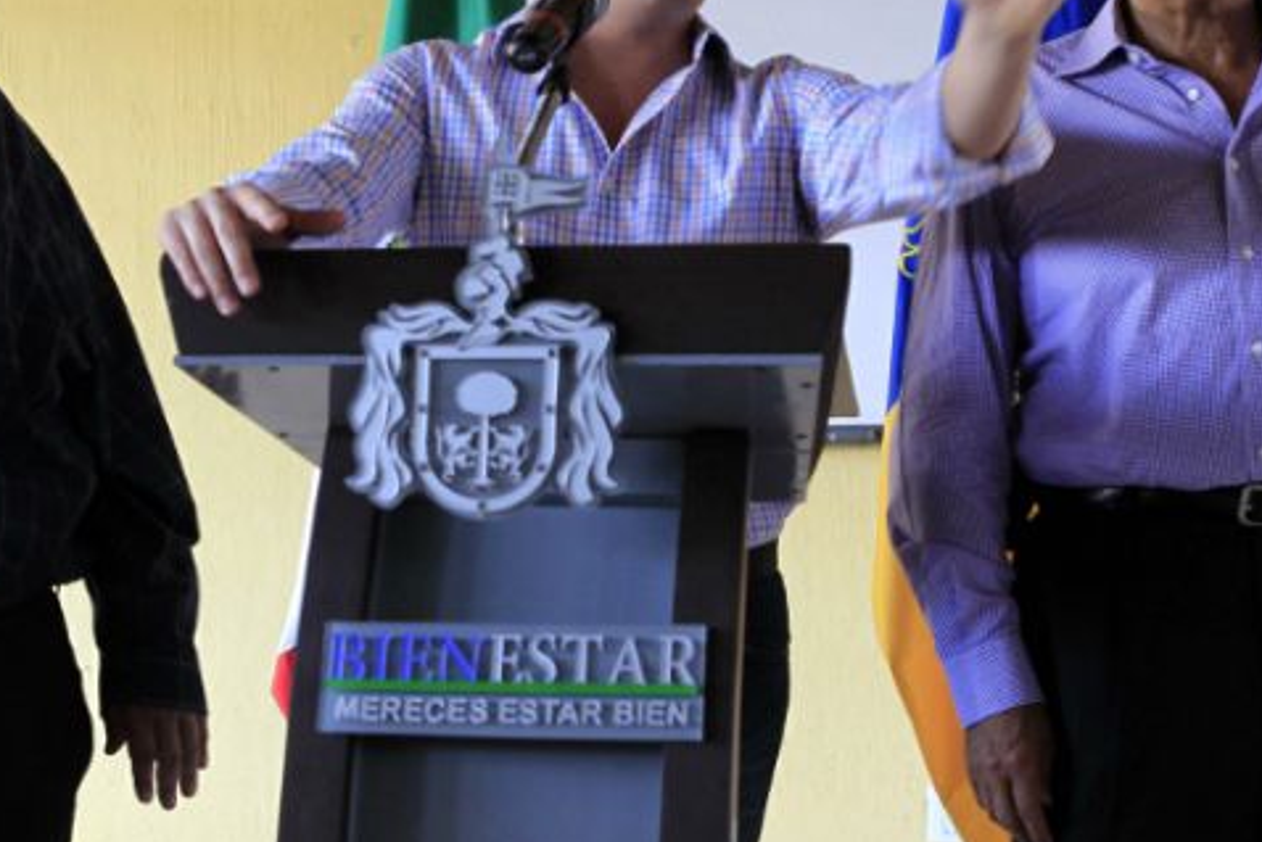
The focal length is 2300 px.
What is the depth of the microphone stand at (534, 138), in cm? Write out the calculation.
Edge pixels: (544, 74), (523, 237)
Real size ≈ 12.6 cm
Apparent size = sqrt((544 - 523)^2 + (237 - 74)^2) = 164 px
Distance from the camera = focal length * real size / apparent size = 2300 * 12.6 / 164 = 176.7 cm
